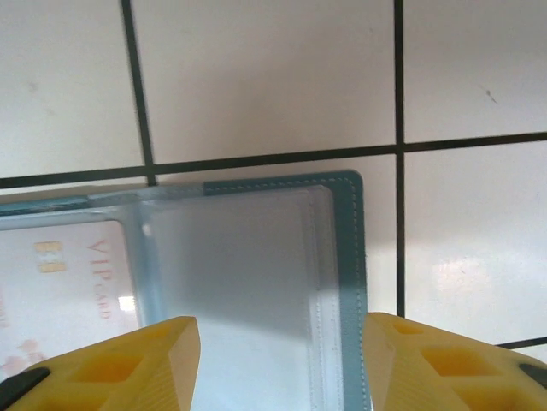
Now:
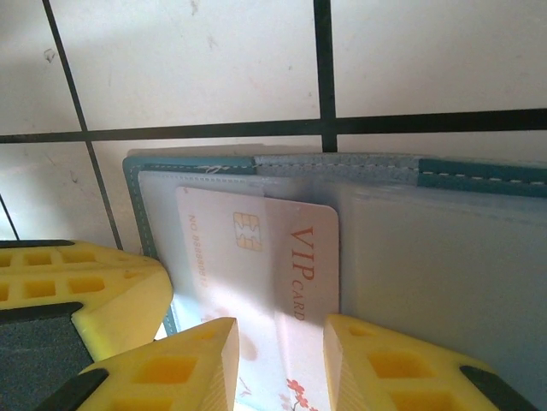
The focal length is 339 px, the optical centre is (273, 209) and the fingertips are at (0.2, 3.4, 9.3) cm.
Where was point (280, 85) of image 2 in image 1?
[110, 143]
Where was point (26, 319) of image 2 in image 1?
out of view
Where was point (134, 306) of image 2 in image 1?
out of view
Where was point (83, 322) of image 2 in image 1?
out of view
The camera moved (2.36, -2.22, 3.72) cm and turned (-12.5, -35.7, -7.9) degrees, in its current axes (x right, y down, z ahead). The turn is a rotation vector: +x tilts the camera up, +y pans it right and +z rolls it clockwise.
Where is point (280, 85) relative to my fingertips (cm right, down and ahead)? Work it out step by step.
Same point in image 1: (110, 143)
Lens distortion: small
Without the rotation = (110, 143) rotated by (12.5, 35.7, 7.9) degrees = (346, 61)
Shift in x = 346 − 280 = 66 px
Pixels from centre = 346 − 273 = 73 px
Depth = (focal length × move right − pixels from centre × move ahead) / shift = (339 × 2.36 − 73 × 3.72) / 66 = (800.04 − 271.56) / 66 = 528.48 / 66 = 8.0 cm
Right of the camera = (x − centre x) × depth / focal length = (280 − 273) × 8.0 / 339 = 0.2 cm
Down from the camera = (y − centre y) × depth / focal length = (85 − 209) × 8.0 / 339 = -2.9 cm
From the fingertips = (right, down, depth) − fingertips = (0.2, -2.9, 8.0) − (0.2, 3.4, 9.3) = (0.0, -6.3, -1.3) cm
Would closing now pinch that exact spot? no
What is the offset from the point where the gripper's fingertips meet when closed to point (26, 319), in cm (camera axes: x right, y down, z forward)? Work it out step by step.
Same point in image 1: out of view, so can't triangulate
Depth by eye ≈ 8.3 cm
Right of the camera = (x − centre x) × depth / focal length = (26 − 273) × 8.3 / 339 = -6.0 cm
Down from the camera = (y − centre y) × depth / focal length = (319 − 209) × 8.3 / 339 = 2.7 cm
From the fingertips = (right, down, depth) − fingertips = (-6.0, 2.7, 8.3) − (0.2, 3.4, 9.3) = (-6.2, -0.7, -1.0) cm
Would closing now pinch that exact spot? no
